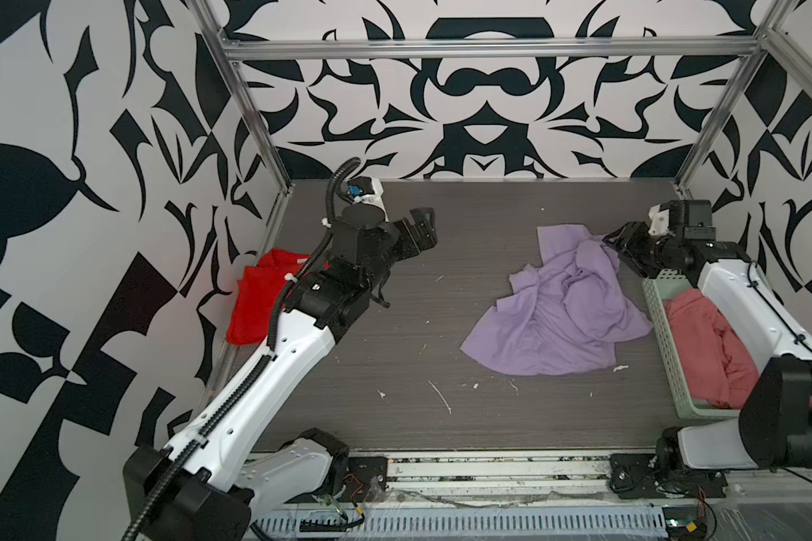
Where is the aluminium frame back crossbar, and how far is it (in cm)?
(237, 51), 95.3 cm
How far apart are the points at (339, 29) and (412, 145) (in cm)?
34.6
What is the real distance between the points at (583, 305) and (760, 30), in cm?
72.0
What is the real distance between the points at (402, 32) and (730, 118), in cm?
84.2
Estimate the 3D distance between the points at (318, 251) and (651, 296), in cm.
74.7
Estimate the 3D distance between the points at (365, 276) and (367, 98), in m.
0.652
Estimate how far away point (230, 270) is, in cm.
99.9
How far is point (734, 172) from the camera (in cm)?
105.3
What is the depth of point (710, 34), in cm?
95.2
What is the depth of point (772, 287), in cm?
91.2
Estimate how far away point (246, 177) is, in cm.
108.9
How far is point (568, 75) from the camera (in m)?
1.030
